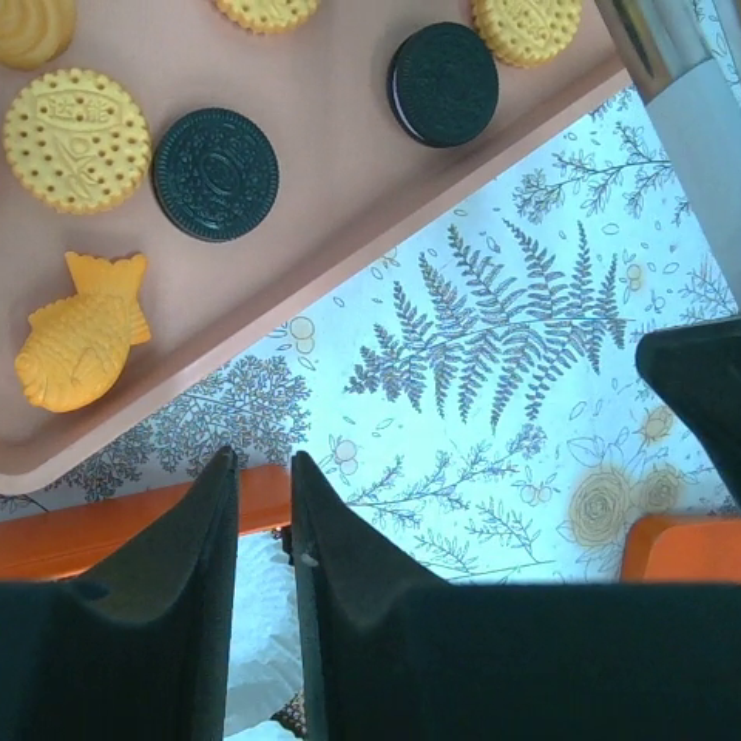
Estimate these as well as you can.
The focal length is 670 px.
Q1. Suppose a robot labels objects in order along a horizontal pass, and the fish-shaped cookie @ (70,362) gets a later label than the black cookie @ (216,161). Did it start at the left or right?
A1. right

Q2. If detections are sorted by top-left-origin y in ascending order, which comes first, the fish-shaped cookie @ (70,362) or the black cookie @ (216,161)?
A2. the black cookie

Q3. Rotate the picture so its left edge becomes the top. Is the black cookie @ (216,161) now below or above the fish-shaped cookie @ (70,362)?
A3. below

